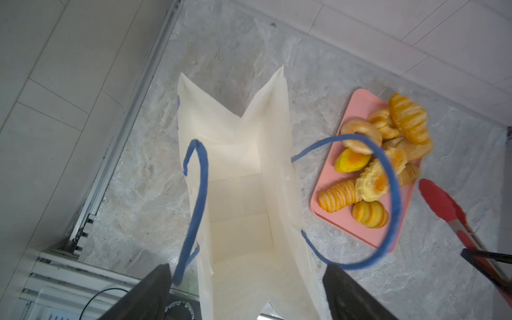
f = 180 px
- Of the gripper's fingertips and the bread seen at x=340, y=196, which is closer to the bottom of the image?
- The gripper's fingertips are nearer the bottom of the image than the bread seen at x=340, y=196.
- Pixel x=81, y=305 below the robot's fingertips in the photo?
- Yes.
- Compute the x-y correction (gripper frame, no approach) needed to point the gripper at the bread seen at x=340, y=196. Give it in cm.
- It's 23.0 centimeters right and 18.3 centimeters down.
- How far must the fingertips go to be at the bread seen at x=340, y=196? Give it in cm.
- 42.7 centimeters away.
